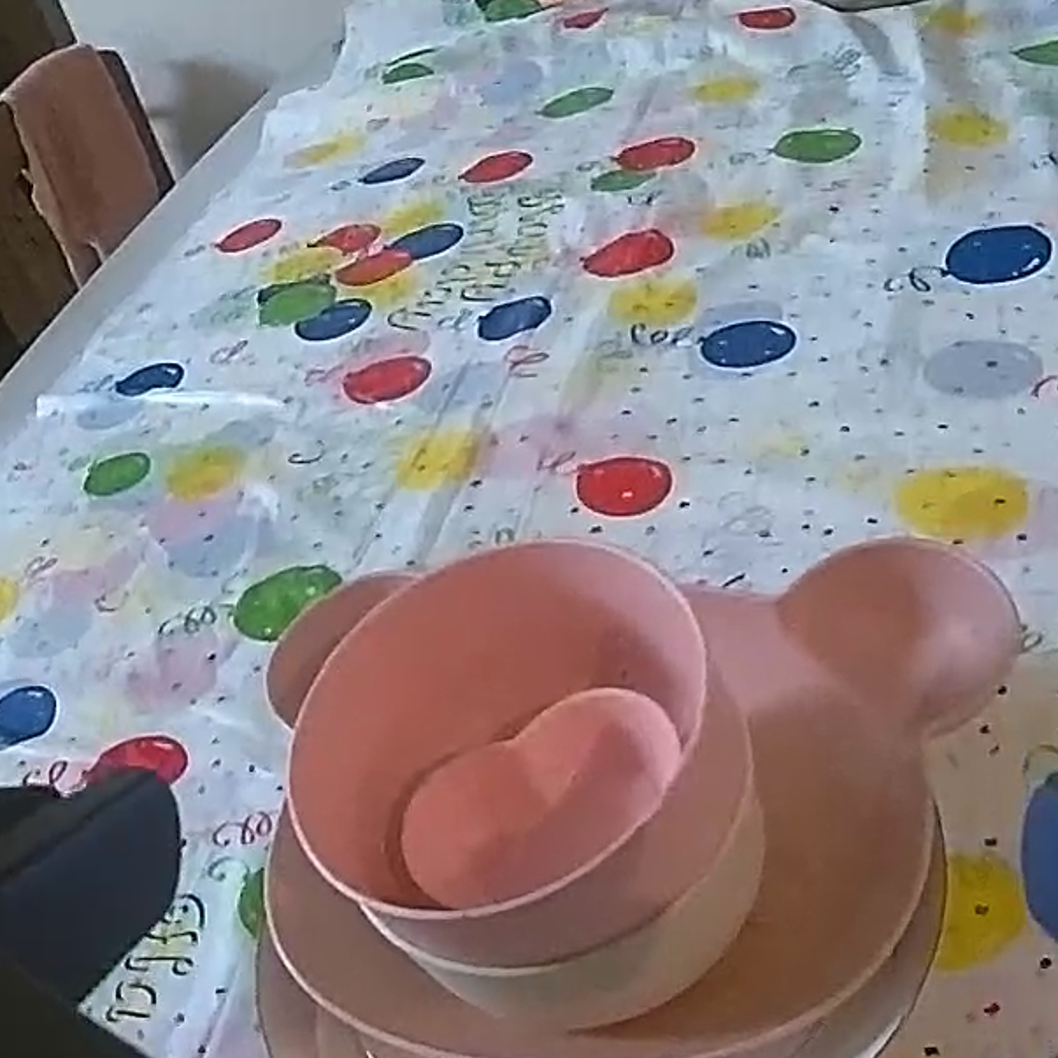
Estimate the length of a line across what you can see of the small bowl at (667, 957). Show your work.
Physical size ≈ 7.9 cm
Opposite edges: (477, 1008), (759, 879)
Size in pixels = √((759 - 477)² + (1008 - 879)²) = 310 px
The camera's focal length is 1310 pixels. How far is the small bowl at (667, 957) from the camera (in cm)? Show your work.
Depth = focal length · physical size / size in pixels = 1310 · 7.9 / 310 = 33.4 cm
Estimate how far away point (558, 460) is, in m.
0.576
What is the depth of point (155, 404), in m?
0.731
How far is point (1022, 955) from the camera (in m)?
0.335
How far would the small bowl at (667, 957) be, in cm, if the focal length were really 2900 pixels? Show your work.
Depth = focal length · physical size / size in pixels = 2900 · 7.9 / 310 = 73.9 cm
